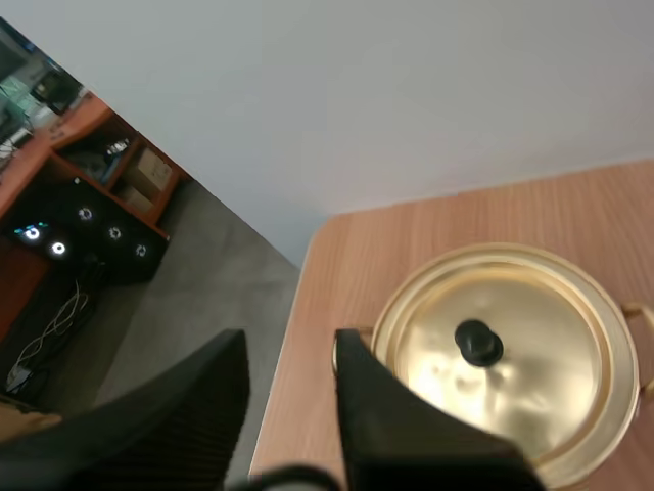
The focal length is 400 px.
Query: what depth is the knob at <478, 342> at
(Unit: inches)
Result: Approx. 9.8 in
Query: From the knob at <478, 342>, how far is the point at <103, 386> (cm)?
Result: Approx. 198.9 cm
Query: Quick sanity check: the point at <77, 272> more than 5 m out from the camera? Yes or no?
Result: No
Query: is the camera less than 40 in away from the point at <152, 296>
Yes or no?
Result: No
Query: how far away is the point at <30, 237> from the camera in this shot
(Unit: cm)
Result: Approx. 176.9 cm
